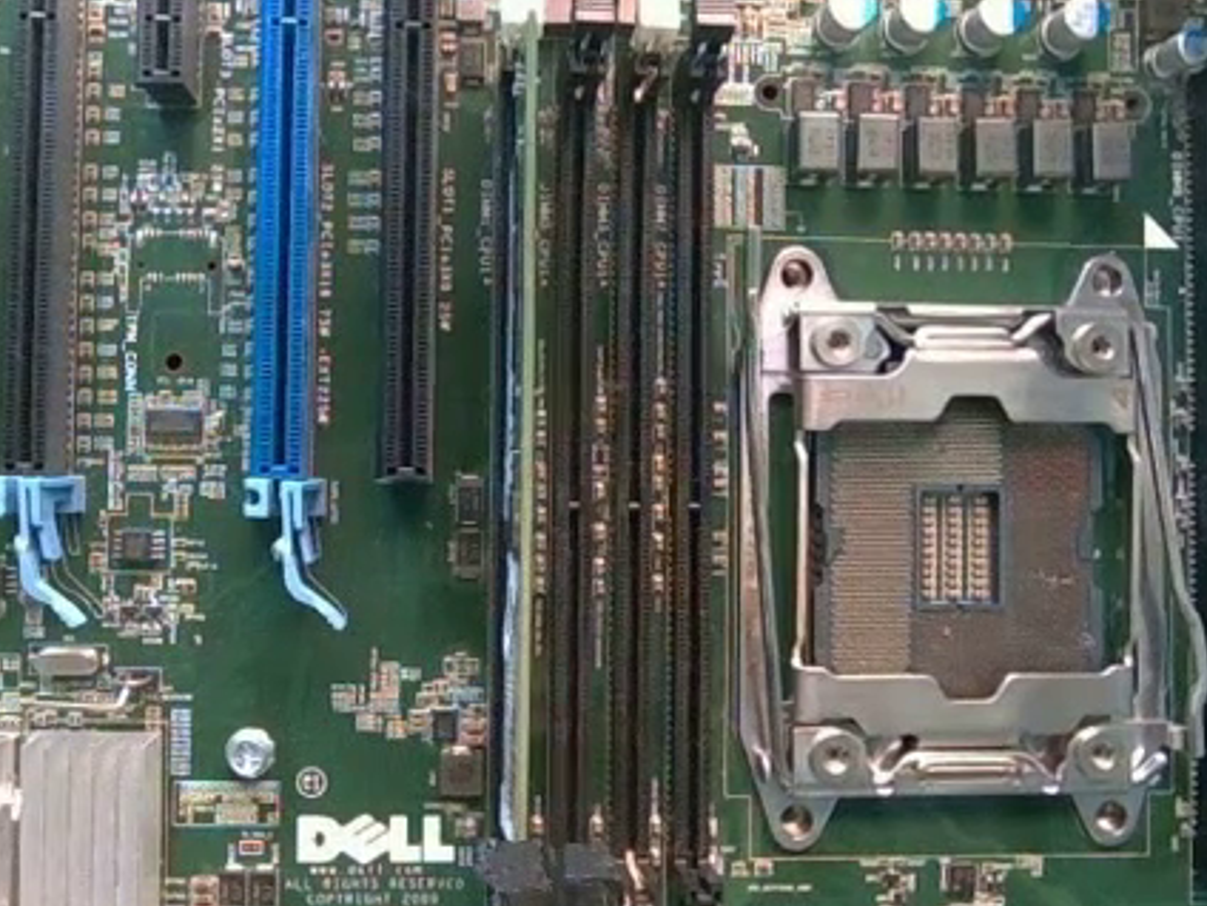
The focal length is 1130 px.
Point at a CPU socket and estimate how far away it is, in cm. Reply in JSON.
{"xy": [960, 565], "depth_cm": 19.6}
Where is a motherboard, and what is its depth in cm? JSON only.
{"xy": [360, 317], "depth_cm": 19.5}
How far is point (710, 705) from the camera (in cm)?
19.3
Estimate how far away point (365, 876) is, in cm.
19.1
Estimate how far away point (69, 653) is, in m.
0.188
